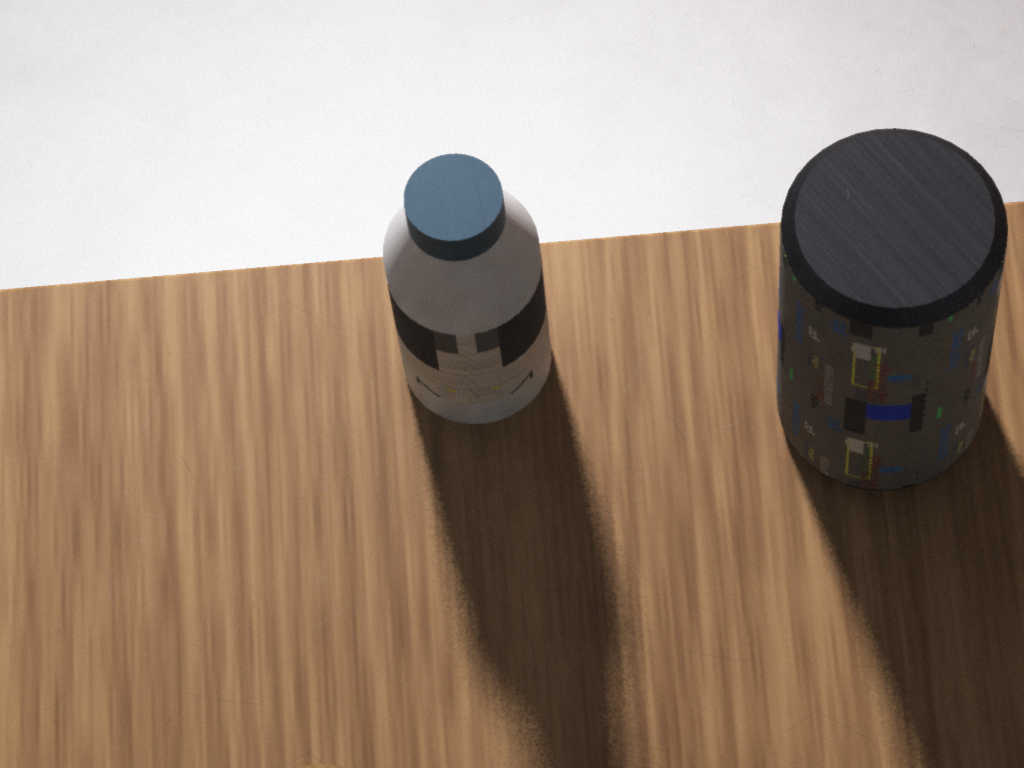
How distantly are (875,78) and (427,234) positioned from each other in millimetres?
1237

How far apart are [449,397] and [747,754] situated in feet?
0.49

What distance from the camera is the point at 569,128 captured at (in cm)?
222.2

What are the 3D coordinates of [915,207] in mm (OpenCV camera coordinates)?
(117, -51, 1003)

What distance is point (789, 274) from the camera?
1006mm

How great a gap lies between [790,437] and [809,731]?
0.10 m

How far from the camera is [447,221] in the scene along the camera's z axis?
1027mm

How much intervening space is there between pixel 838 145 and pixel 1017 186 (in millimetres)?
1192

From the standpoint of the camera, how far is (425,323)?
1058mm

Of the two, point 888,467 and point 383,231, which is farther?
point 383,231

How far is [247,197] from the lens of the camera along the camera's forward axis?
2214 mm

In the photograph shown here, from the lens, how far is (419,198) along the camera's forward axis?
1.03 meters

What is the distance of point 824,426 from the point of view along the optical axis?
1065mm

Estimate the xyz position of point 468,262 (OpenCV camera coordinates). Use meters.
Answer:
(-0.013, -0.037, 1.037)

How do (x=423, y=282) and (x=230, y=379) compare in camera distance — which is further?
(x=230, y=379)

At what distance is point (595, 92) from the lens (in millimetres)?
2233

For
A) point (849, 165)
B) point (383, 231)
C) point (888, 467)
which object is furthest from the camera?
point (383, 231)
